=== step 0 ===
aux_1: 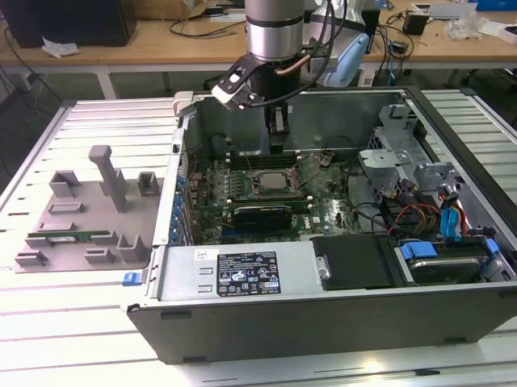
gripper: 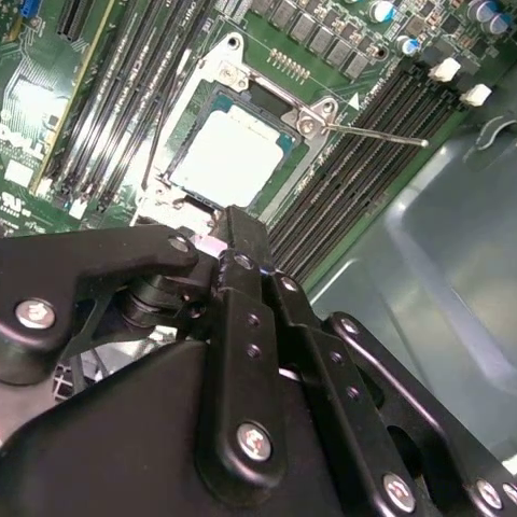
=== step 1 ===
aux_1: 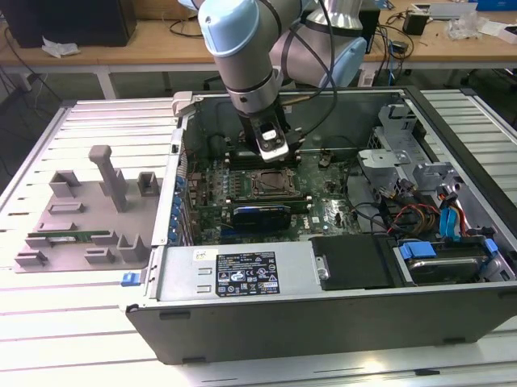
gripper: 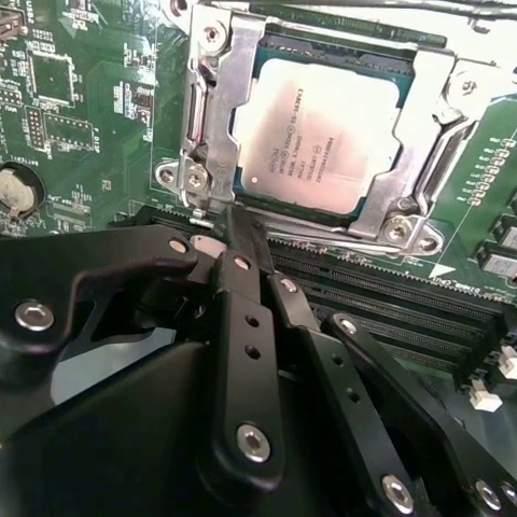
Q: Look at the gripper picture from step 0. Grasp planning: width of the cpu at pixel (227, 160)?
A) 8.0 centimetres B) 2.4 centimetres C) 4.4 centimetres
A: C
